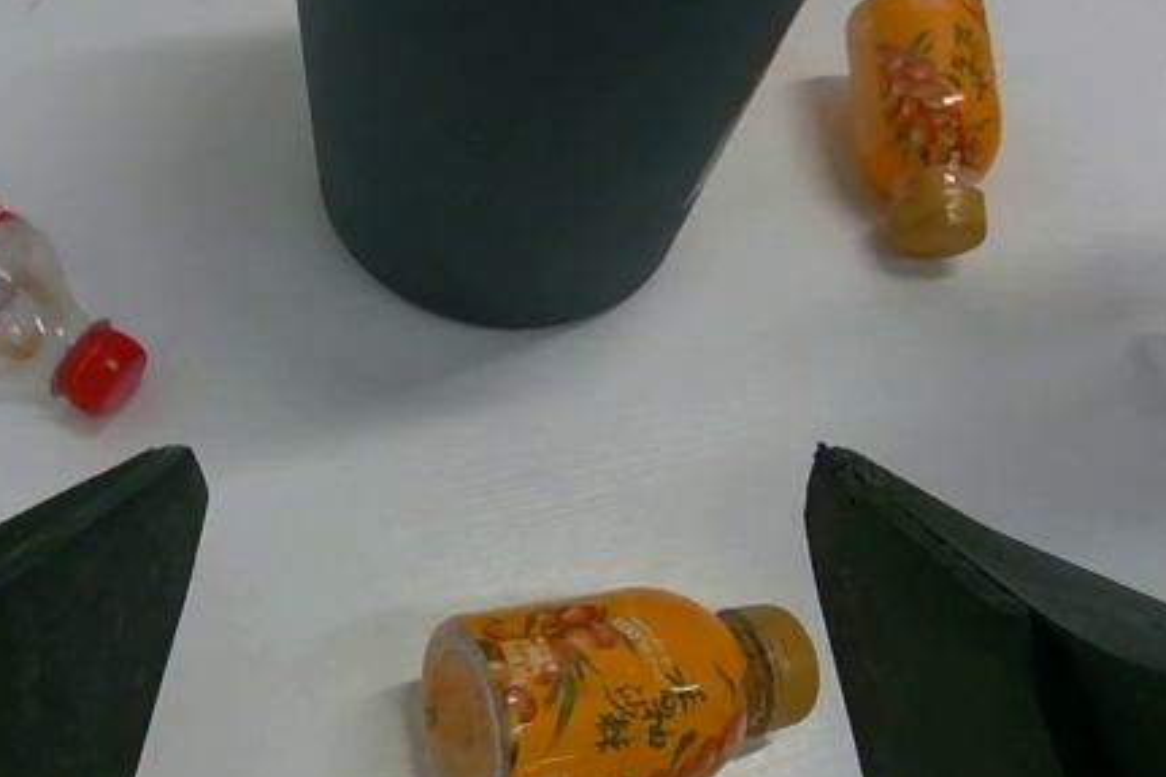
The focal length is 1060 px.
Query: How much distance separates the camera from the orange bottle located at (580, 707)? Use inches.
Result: The orange bottle located at (580, 707) sits about 11.3 in away.
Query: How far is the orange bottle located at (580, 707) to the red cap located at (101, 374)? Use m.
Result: About 0.195 m, straight-line.
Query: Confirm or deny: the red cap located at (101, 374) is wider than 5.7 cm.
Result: no
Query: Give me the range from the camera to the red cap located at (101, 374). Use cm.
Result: Depth: 35.8 cm.
